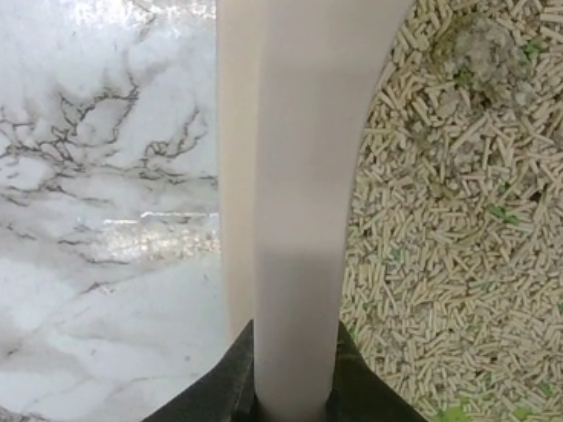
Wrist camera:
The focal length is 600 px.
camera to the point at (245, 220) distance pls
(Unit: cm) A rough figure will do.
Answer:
24 cm.
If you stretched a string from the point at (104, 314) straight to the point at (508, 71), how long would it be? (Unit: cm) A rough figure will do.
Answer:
18 cm.
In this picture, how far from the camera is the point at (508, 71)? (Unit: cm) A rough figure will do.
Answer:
19 cm.
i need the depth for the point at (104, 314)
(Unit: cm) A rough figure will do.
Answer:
26 cm.
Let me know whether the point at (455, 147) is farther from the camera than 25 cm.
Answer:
Nope.
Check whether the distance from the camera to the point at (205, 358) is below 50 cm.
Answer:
Yep.
